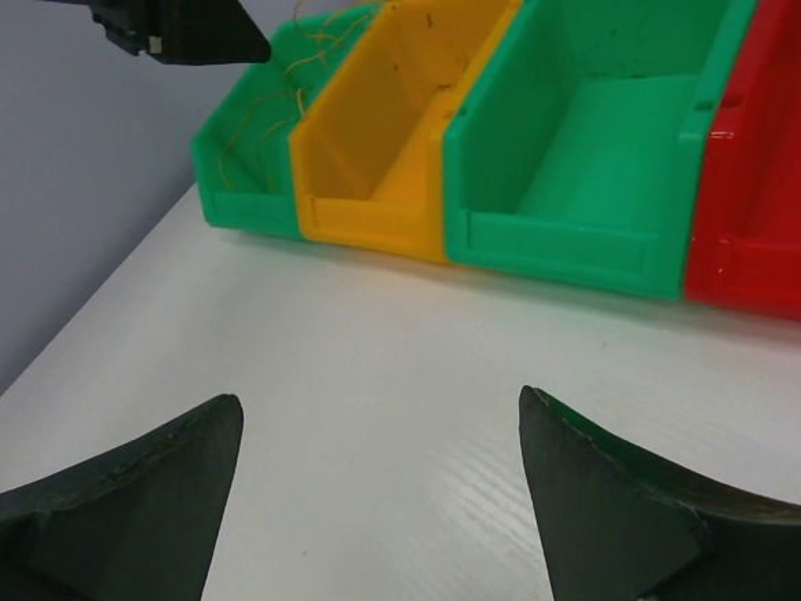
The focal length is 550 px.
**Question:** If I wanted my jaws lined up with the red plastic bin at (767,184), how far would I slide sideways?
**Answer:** Right by 18.2 centimetres

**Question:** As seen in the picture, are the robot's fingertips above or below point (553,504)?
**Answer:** Above

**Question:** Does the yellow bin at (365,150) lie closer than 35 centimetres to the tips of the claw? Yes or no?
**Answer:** Yes

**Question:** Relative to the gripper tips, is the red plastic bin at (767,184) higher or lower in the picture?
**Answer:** Higher

